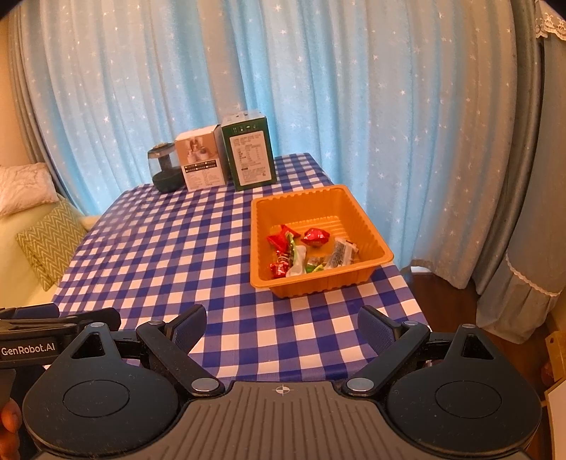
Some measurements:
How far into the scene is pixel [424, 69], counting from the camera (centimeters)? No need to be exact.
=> ~72cm.
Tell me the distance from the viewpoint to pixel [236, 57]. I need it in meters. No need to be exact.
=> ~0.78m.
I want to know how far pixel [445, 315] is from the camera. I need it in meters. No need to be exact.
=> ~1.15m.
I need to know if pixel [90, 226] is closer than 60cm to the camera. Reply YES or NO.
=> NO.
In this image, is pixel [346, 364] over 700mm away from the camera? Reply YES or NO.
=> NO.
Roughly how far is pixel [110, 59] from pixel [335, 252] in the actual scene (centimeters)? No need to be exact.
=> ~129cm.
